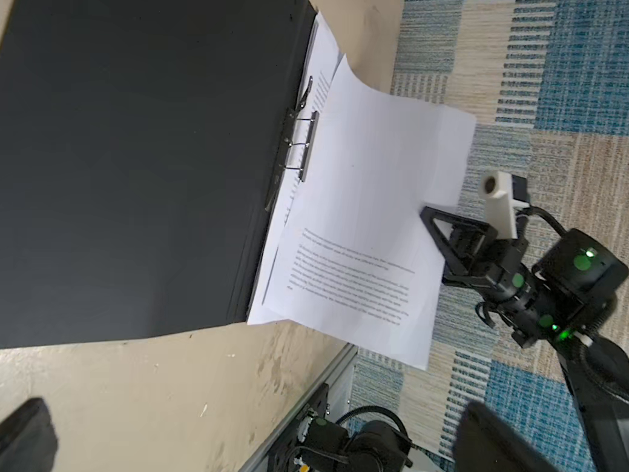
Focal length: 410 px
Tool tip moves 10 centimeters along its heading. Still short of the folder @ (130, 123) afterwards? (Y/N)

Y

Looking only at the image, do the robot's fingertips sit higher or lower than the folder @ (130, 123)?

lower

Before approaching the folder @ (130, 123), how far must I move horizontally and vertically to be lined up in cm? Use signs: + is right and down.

-7.5, -1.5

